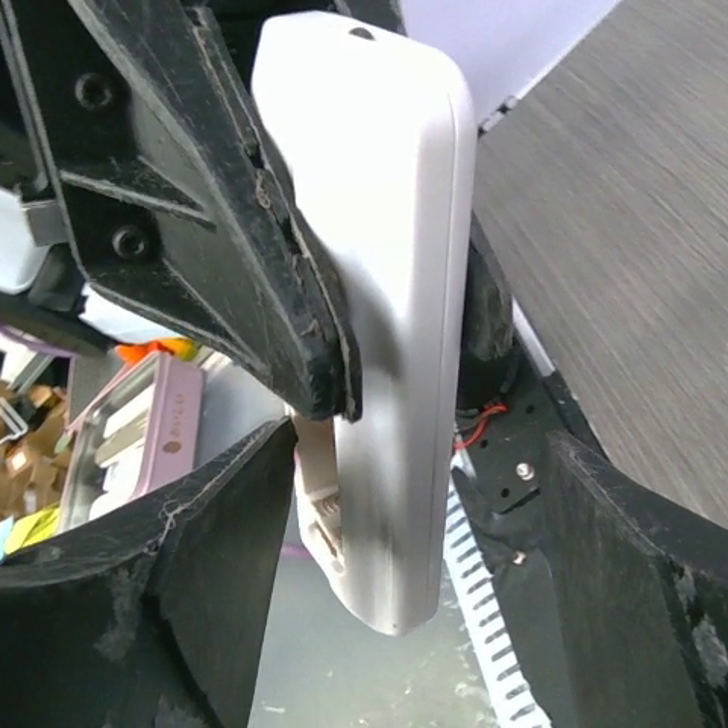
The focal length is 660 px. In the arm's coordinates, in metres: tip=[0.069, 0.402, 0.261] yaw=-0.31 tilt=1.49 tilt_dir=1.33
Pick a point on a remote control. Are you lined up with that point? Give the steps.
Remote control: at (387, 273)
Going straight down, the gripper lands at: (413, 440)
Gap right in the picture ≈ 0.039 m, ignoring height (the point only appears left of the landing spot because of the viewpoint)
Gap up in the picture ≈ -0.006 m, ignoring height (the point only appears above the landing spot because of the viewpoint)
Picture right, in the arm's axes = (cos(yaw), sin(yaw)) = (cos(-0.31), sin(-0.31)) = (0.952, -0.305)
Picture up, in the arm's axes = (-sin(yaw), cos(yaw)) = (0.305, 0.952)
Move = gap right × picture right + gap up × picture up = 0.039 × (0.952, -0.305) + (-0.006) × (0.305, 0.952) = (0.035, -0.018) m
Goal = tip + move = (0.069, 0.402) + (0.035, -0.018) = (0.104, 0.384) m
Length of the move = √(0.035² + (-0.018)²) = 0.039 m
Lined up (within 0.02 m)? 0.039 ≥ 0.02, so no
